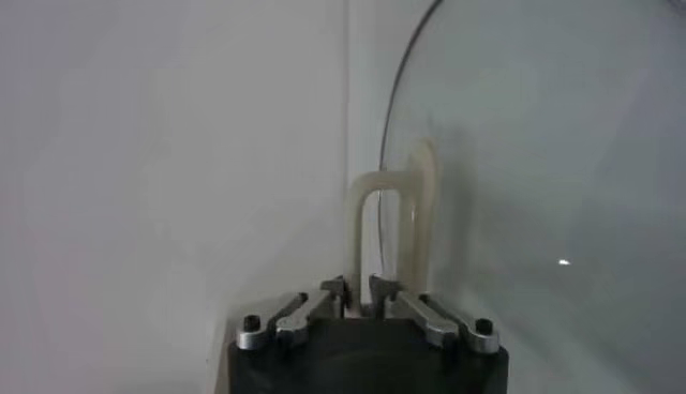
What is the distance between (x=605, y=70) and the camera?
106 millimetres

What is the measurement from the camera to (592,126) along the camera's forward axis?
11.2 cm

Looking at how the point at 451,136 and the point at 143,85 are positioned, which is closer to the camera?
the point at 451,136

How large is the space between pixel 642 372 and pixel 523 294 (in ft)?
0.154

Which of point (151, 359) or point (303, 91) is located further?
point (151, 359)

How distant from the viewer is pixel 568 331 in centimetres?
12.9

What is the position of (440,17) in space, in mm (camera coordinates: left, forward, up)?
(-55, 202, 104)

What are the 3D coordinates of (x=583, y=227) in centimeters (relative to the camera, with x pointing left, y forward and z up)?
(-8.1, 11.9, -1.0)

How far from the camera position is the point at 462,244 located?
0.674 feet

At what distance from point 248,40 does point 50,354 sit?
21.13 inches

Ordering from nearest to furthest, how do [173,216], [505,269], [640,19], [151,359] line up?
1. [640,19]
2. [505,269]
3. [173,216]
4. [151,359]

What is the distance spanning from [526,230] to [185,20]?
0.434 metres

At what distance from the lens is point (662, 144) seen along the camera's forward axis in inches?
3.68

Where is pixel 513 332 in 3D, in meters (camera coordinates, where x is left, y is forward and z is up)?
(-0.076, 0.158, -0.060)

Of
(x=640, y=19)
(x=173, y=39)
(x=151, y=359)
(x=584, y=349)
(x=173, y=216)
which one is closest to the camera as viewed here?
(x=640, y=19)

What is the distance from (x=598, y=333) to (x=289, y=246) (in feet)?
1.448

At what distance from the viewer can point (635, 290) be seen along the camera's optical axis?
10.5 cm

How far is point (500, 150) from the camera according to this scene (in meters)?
0.157

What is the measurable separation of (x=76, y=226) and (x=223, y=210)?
18.9 cm

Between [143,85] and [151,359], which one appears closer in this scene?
[143,85]

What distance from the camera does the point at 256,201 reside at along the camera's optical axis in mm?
495

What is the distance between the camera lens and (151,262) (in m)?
0.497

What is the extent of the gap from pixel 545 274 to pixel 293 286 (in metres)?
0.452
